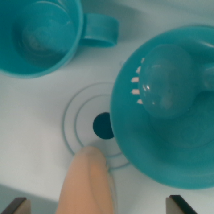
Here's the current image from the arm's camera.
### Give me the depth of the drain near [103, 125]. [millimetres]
183 millimetres.

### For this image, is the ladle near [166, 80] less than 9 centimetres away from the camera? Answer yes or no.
No.

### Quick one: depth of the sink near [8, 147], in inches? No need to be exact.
7 inches.

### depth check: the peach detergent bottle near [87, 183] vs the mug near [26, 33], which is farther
The mug.

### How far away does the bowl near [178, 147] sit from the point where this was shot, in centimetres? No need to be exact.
17 centimetres.

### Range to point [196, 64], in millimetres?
157 millimetres.

